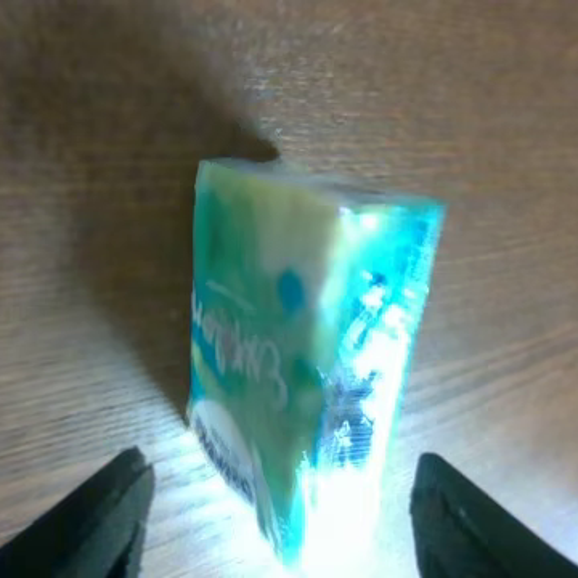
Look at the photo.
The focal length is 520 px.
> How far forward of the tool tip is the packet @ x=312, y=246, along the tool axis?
roughly 0.2 inches
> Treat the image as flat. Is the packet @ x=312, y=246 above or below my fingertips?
above
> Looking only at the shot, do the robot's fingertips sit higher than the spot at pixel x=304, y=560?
yes
